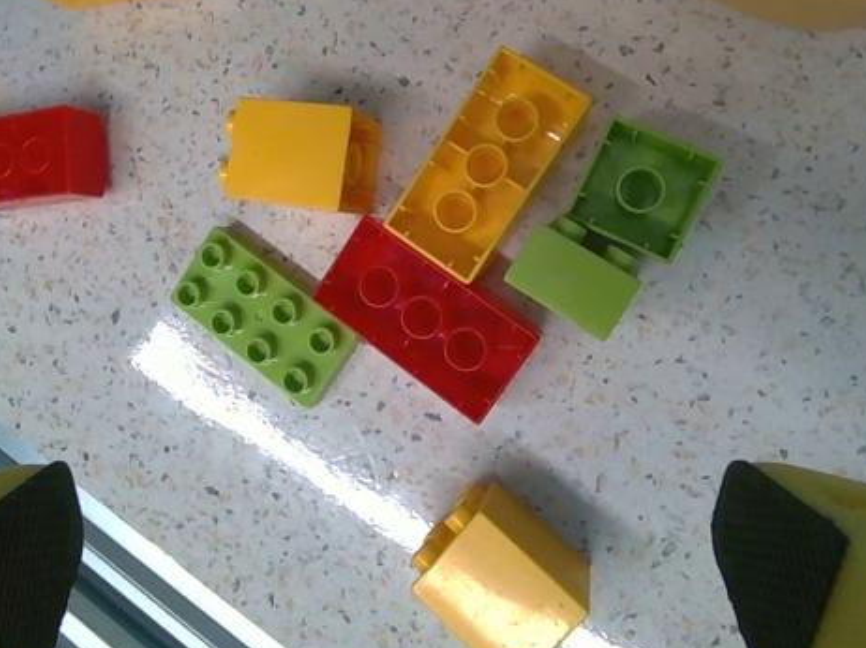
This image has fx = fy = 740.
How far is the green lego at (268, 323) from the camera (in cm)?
25.6
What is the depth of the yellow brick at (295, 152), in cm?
23.8
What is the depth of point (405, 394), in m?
0.241
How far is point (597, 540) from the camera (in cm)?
22.2
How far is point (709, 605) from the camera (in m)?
0.213
